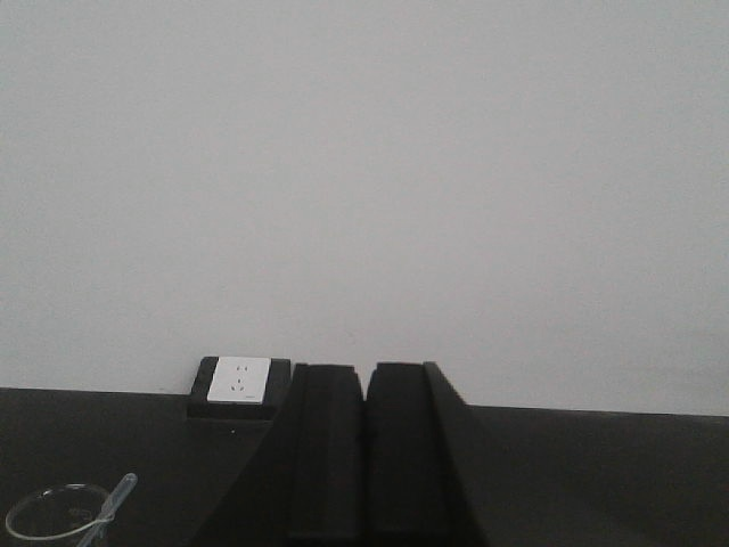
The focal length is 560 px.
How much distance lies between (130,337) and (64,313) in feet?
0.378

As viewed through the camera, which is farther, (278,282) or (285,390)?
(278,282)

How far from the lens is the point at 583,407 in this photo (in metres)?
0.944

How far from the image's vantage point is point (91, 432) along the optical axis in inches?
32.12

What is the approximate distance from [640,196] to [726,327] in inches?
10.30

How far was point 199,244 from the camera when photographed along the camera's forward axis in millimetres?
922

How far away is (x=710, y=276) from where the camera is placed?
909mm

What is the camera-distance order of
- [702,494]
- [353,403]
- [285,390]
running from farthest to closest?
[285,390] → [702,494] → [353,403]

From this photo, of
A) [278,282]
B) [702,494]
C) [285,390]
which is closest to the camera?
[702,494]

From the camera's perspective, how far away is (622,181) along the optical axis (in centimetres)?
89.0

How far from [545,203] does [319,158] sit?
1.211ft

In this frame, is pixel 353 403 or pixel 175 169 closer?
pixel 353 403

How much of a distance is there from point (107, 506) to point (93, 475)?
278mm

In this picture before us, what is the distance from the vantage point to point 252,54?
875 mm

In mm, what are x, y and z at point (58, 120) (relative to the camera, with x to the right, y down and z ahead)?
(-488, -220, 900)

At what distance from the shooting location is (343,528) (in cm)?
7.1

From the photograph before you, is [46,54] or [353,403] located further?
[46,54]

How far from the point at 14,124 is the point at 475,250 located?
30.27 inches

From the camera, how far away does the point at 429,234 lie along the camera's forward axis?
2.994 feet

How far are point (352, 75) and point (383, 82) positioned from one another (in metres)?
0.049

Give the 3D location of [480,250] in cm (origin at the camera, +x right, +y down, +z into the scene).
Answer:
(18.9, -1.2, 91.5)

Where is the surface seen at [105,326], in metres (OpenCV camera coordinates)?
(-0.434, 0.116, 0.946)

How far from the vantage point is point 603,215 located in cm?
89.8
